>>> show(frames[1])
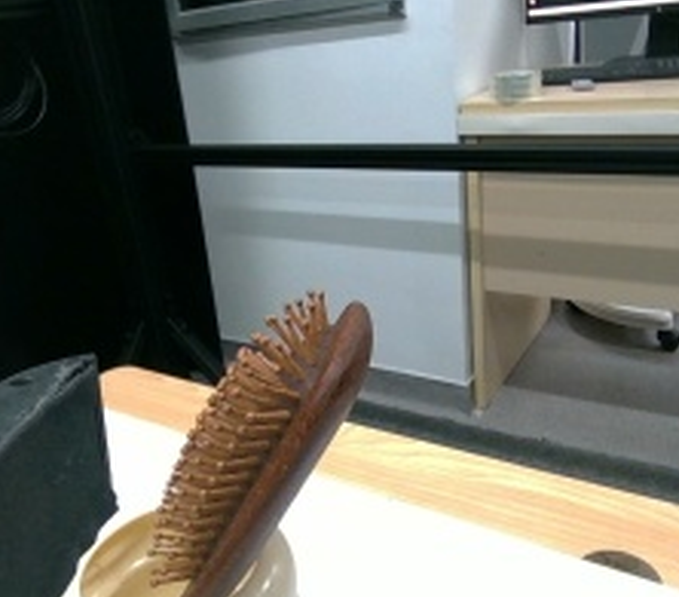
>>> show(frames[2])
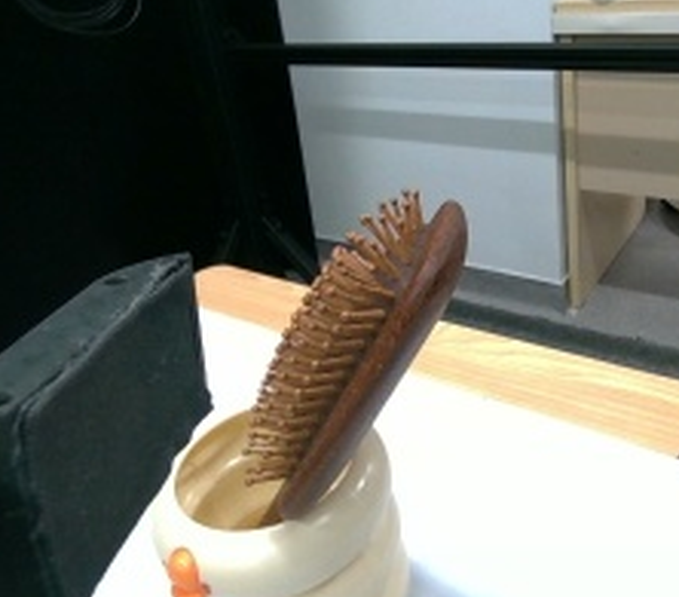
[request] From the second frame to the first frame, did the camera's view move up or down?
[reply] up
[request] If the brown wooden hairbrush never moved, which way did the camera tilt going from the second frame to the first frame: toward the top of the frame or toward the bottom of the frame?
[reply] toward the top of the frame
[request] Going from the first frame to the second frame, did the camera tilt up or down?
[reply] down
